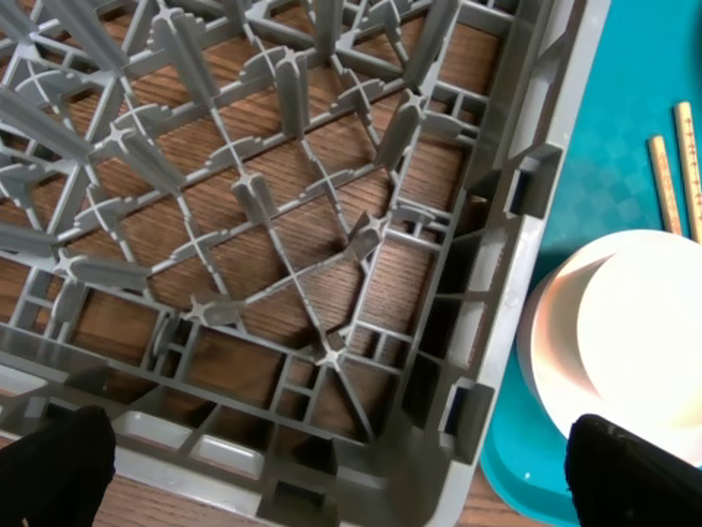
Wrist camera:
(1) which is deeper the spot at pixel (451,270) or the spot at pixel (85,442)
Solution: spot at pixel (451,270)
(2) What depth does the camera see the spot at pixel (120,314) at, in inches? Digits only.
Solution: 10.2
(3) What's the z-distance of the spot at pixel (619,87) from the camera, in inches? Digits only.
Solution: 11.5
(4) Find the difference in distance from the camera, the spot at pixel (616,47) versus the spot at pixel (397,117). Report lengths in inches. Digits only.
Solution: 3.9
(5) What depth would a depth sensor at the camera report for the spot at pixel (565,182), in inches? Digits only.
Solution: 11.2
